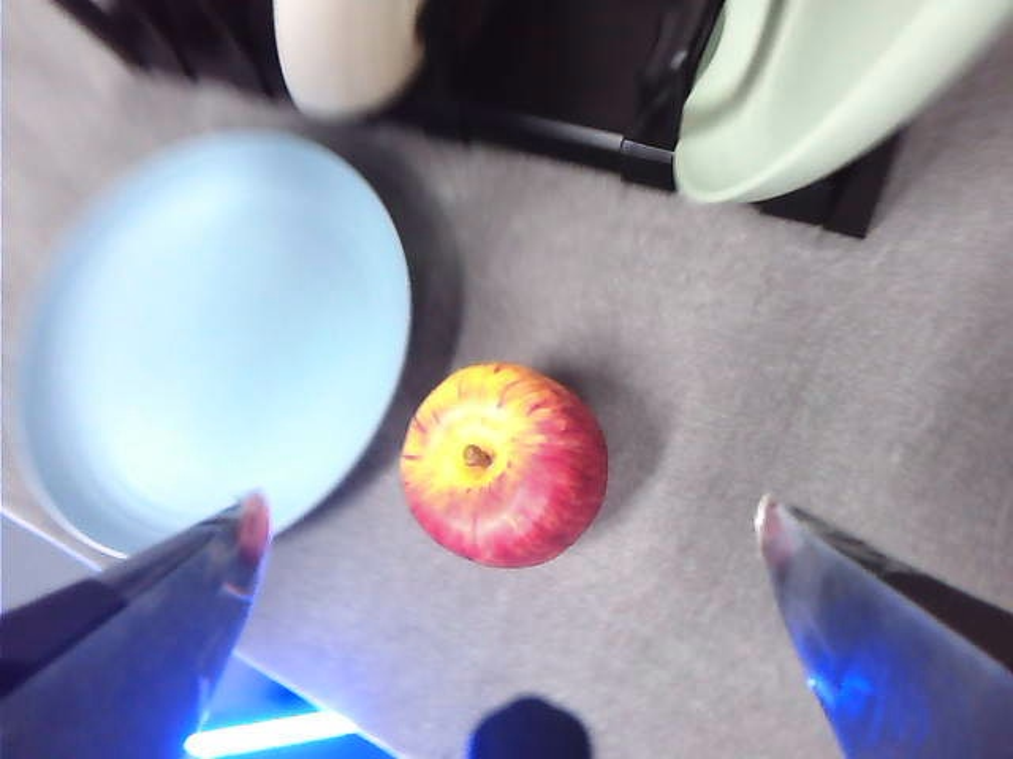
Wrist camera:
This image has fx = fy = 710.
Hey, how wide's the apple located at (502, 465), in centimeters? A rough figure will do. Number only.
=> 7
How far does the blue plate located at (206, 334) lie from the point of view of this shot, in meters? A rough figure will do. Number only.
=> 0.34
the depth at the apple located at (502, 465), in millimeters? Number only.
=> 226
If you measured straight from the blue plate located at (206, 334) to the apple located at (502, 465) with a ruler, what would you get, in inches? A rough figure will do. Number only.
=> 8
